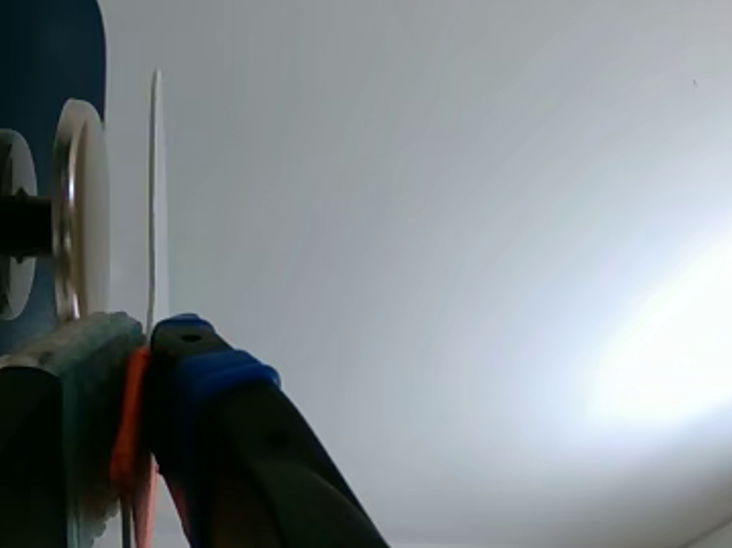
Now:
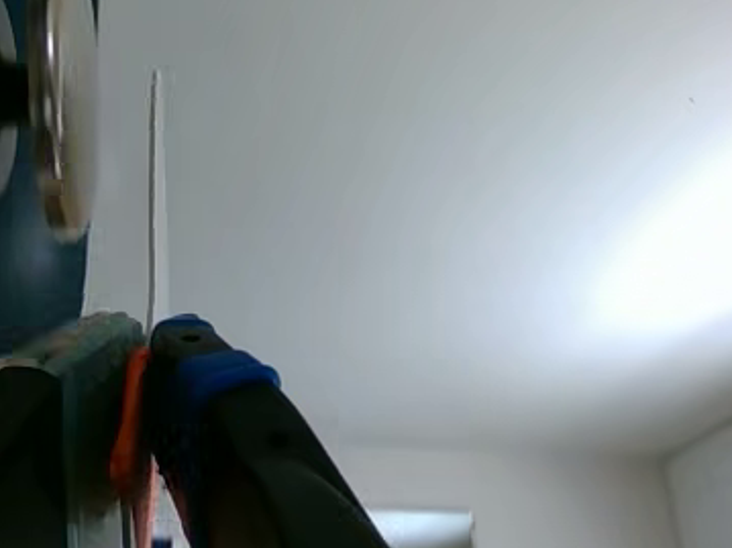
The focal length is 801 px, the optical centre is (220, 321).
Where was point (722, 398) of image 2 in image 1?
[729, 489]
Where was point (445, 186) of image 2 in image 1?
[441, 280]
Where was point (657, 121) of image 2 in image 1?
[645, 217]
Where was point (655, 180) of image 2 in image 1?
[646, 273]
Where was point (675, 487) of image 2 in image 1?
out of view
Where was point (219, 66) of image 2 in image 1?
[219, 166]
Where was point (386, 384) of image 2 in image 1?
[388, 476]
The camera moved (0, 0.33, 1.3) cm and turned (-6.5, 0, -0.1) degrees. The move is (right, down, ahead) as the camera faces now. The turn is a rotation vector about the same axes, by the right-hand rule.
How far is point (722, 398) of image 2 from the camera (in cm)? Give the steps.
Same point in image 1: (729, 489)
Lens distortion: too large to triangulate
Depth by eye ≈ 219.3 cm
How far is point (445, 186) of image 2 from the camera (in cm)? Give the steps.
Same point in image 1: (441, 280)
Lens distortion: small
With the camera's turn undone = (441, 280) rotated by (6.5, 0, 0.1) degrees = (444, 188)
Disparity in y = 188 - 186 = 2 px, too small to triangulate
Depth by eye ≈ 144.2 cm
